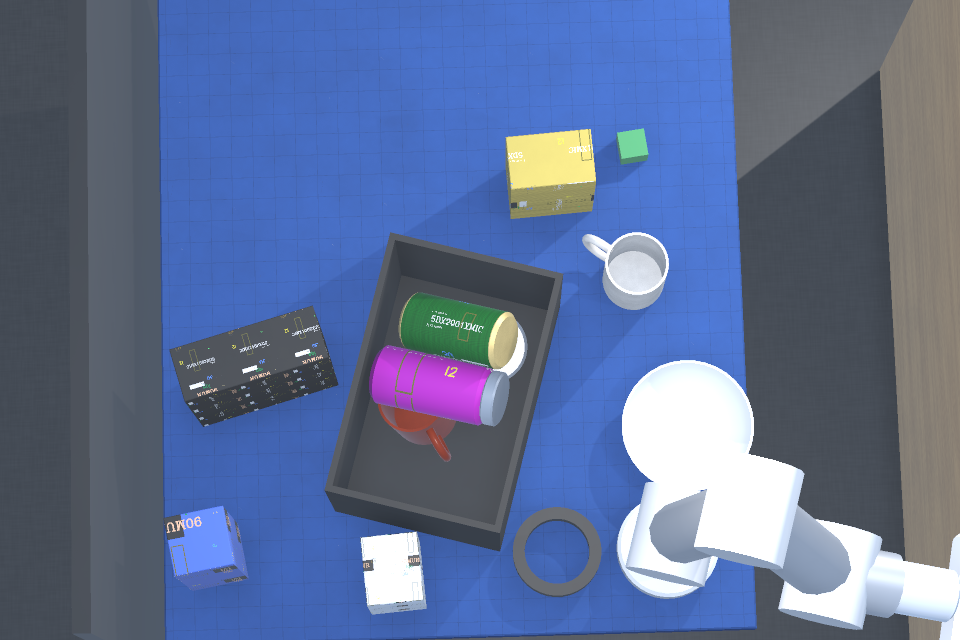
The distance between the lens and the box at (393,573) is 3.43 metres.
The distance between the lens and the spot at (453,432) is 3.59 metres.
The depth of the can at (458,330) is 3.39 metres.
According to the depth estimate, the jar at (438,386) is 3.40 metres from the camera.
